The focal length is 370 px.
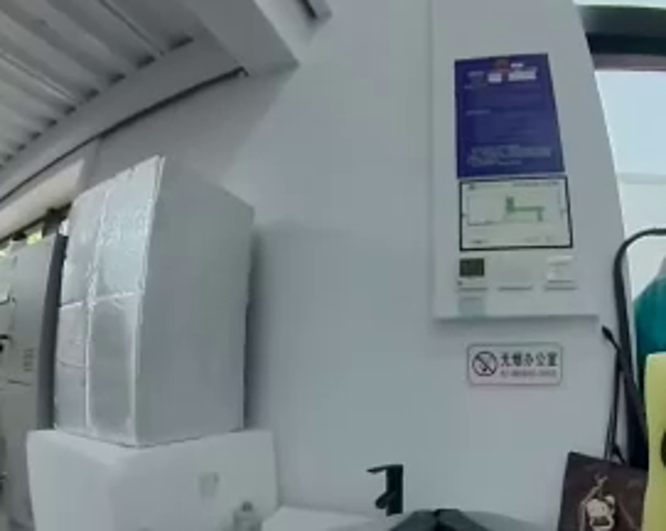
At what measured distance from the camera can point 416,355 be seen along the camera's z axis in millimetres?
960

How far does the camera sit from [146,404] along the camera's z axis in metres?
0.787

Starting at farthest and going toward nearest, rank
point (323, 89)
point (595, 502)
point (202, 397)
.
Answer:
1. point (323, 89)
2. point (202, 397)
3. point (595, 502)

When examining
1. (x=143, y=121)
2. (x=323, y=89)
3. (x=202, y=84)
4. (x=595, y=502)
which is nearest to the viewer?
(x=595, y=502)

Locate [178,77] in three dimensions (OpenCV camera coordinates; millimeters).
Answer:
(-773, -917, 1783)

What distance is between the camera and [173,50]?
1796mm

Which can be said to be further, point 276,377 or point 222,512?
point 276,377

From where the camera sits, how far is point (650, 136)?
45.24 inches

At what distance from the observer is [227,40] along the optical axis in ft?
4.626

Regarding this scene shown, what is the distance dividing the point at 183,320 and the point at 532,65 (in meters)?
1.259

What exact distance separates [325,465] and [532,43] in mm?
1489

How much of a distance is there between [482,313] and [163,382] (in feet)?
2.593

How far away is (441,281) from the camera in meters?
0.948

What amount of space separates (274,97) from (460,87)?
2.487ft

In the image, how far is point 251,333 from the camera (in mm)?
1208

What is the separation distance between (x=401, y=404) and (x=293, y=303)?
1.507ft

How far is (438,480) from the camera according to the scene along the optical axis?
0.827 meters

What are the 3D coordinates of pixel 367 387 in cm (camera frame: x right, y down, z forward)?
(8.7, 33.6, 99.1)

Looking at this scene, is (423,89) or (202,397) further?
(423,89)

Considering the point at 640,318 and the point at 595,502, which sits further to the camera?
the point at 640,318

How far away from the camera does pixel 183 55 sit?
1762 millimetres

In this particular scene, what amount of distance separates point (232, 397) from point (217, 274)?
0.345 meters

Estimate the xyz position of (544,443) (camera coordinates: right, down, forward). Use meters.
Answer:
(0.510, 0.437, 0.741)
